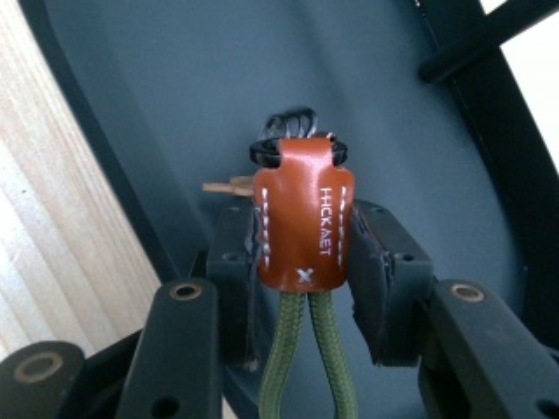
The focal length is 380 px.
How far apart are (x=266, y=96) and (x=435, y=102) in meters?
0.079

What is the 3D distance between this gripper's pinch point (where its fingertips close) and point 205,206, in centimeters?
6.0

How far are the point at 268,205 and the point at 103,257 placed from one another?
99 mm

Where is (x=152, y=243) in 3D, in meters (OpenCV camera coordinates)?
(-0.052, 0.014, 0.155)

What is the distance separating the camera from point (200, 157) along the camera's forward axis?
0.158m

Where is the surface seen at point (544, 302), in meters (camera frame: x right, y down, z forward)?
(0.120, 0.042, 0.174)

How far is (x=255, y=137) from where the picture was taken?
0.162m

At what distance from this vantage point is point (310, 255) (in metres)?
0.084

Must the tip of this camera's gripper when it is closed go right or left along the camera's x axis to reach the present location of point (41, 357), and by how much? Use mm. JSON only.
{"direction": "left", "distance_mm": 41}

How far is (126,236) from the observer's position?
0.153 meters

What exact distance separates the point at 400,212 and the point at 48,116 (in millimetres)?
154

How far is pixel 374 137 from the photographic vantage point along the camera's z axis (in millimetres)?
171

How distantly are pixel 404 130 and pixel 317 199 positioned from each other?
0.359 ft

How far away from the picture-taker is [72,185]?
15.0 cm

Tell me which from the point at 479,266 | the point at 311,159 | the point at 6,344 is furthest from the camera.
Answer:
the point at 479,266

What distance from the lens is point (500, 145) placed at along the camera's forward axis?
0.553ft

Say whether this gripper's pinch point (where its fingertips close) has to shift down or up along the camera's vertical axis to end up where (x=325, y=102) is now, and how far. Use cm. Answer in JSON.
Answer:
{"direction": "up", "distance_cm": 5.4}

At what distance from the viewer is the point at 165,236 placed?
15.6 cm

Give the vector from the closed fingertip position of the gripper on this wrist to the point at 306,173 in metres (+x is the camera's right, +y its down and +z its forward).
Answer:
(0.000, -0.014, -0.033)

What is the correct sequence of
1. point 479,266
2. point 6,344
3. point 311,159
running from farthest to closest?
1. point 479,266
2. point 6,344
3. point 311,159

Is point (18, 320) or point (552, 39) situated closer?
point (18, 320)

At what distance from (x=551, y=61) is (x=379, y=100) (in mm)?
92

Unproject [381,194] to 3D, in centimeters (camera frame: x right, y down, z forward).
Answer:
(4.6, -0.7, 17.1)

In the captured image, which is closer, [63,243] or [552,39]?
[63,243]

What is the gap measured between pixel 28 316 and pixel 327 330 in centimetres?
12.3

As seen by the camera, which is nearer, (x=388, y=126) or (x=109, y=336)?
(x=109, y=336)

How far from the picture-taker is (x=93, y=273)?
0.151 meters
